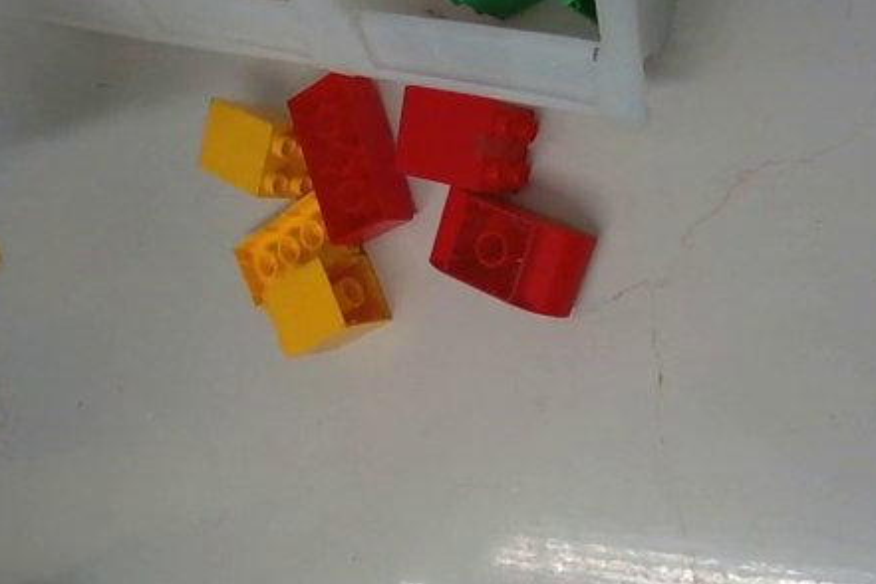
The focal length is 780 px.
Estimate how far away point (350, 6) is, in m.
0.266
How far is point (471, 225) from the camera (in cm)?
29.2
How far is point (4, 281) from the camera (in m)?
0.498
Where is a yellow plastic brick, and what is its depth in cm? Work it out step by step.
Pixel: (253, 149)
Edge pixels: (204, 141), (302, 158)
Apparent size = sqrt((302 - 204)^2 + (158 - 141)^2) = 99 px
Physical size ≈ 4.5 cm
Depth = focal length * physical size / apparent size = 780 * 4.5 / 99 = 35.5 cm
